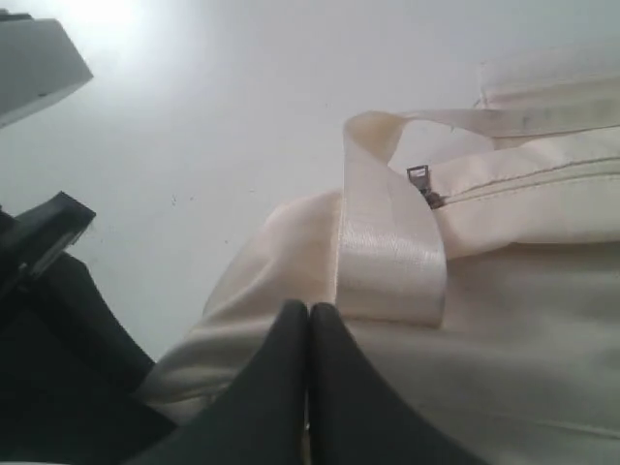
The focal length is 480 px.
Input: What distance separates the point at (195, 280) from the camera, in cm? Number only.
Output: 35.0
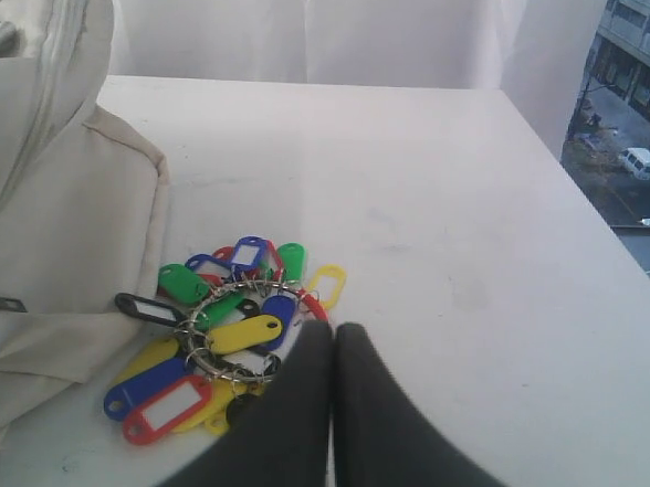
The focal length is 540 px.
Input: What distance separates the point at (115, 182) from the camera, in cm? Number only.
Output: 41.7
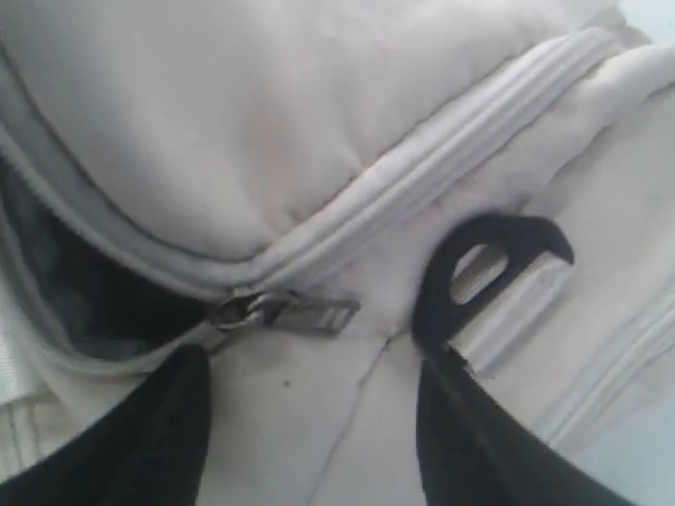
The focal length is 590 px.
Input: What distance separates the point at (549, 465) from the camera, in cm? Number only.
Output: 8.1
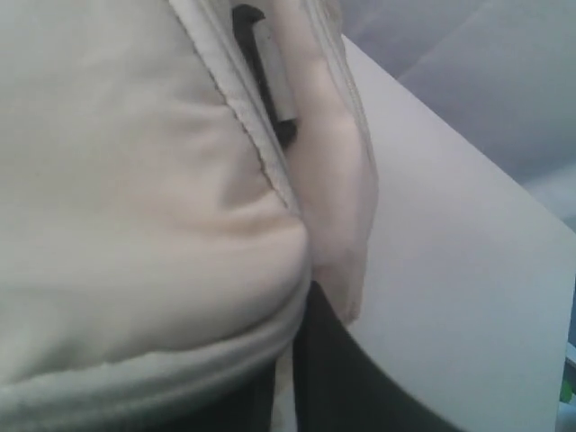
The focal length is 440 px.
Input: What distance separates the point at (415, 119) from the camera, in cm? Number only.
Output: 44.1
